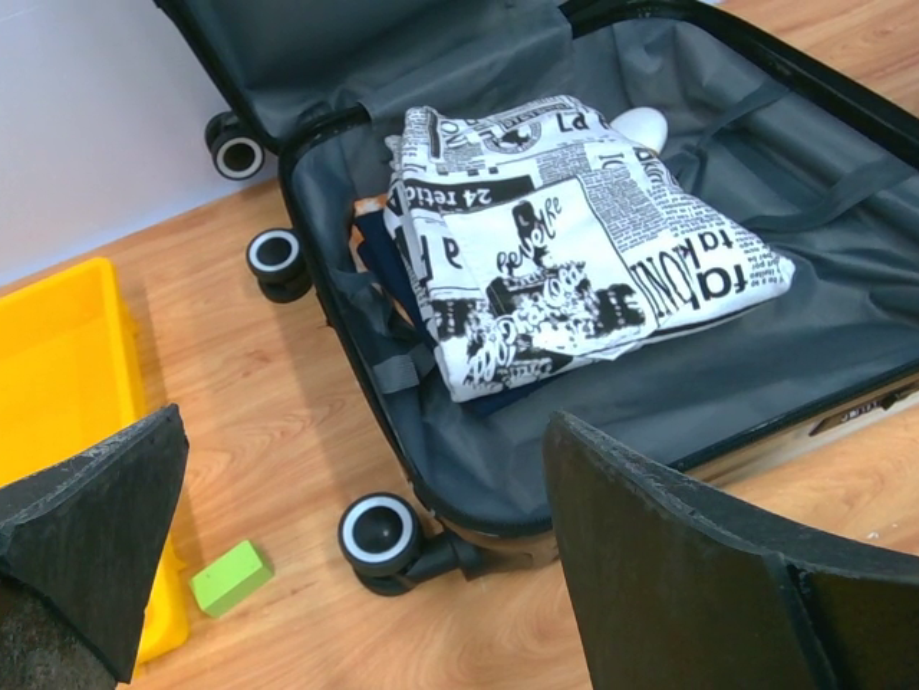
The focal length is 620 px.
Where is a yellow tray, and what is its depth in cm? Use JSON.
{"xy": [0, 391], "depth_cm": 59.8}
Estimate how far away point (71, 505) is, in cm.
9.0
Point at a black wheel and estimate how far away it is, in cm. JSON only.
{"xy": [274, 247], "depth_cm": 57.2}
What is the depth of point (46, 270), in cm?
70.8
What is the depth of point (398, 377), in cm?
40.6
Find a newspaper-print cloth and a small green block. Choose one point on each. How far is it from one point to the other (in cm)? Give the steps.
Newspaper-print cloth: pixel (575, 262), depth ~ 42.8 cm
Small green block: pixel (237, 574), depth ~ 42.6 cm
Gap across the image ~ 31.6 cm
Depth gap = 42.8 - 42.6 = 0.2 cm
Straight-line distance = sqrt(gap across the image**2 + depth gap**2) = sqrt(31.6**2 + 0.2**2) = 31.6 cm
